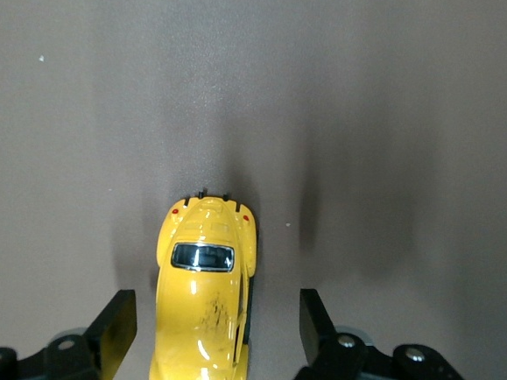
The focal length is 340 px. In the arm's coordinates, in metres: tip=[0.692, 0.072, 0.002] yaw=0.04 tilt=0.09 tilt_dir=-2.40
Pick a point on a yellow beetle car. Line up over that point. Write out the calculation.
Yellow beetle car: at (207, 288)
Going straight down, the gripper lands at: (217, 301)
Gap right in the image ≈ 0.000 m
Gap up in the image ≈ 0.021 m
Image right, in the arm's axes = (cos(yaw), sin(yaw)) = (cos(0.04), sin(0.04)) = (0.999, 0.040)
Image up, in the arm's axes = (-sin(yaw), cos(yaw)) = (-0.040, 0.999)
Move = gap right · image right + gap up · image up = 0.000 · (0.999, 0.040) + 0.021 · (-0.040, 0.999) = (-0.001, 0.021) m
New position = tip + move = (0.692, 0.072) + (-0.001, 0.021) = (0.691, 0.093) m
Length of the move = √((-0.001)² + 0.021²) = 0.021 m
Already lined up (within 0.02 m)? 0.021 ≥ 0.02, so no
